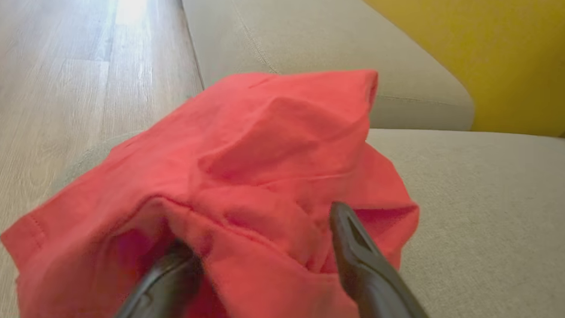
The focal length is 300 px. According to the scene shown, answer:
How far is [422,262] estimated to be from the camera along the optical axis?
0.816 ft

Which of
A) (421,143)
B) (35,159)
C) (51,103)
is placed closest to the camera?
(421,143)

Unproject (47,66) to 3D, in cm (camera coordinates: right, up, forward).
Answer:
(-71.4, 28.3, 86.0)

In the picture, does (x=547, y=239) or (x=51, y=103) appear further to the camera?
(x=51, y=103)

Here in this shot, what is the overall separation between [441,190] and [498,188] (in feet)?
0.34

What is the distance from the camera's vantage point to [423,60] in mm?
716

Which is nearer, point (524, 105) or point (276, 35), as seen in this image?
point (276, 35)

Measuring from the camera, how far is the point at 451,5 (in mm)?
790

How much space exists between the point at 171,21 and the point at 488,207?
1388 mm

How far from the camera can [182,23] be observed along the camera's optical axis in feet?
4.38

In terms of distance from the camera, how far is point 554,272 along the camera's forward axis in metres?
0.29

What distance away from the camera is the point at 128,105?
0.84 meters

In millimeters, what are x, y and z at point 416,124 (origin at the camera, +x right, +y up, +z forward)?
(276, 72, 630)

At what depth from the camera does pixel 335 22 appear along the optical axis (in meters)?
0.71

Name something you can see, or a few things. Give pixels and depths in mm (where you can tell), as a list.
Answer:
- clothing (257, 145)
- seat (515, 218): 338 mm
- yellow cushion (485, 26): 713 mm

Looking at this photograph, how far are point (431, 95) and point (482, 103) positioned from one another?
0.17 meters

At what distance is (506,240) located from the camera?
0.30 metres

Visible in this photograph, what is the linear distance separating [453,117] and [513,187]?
0.32 metres
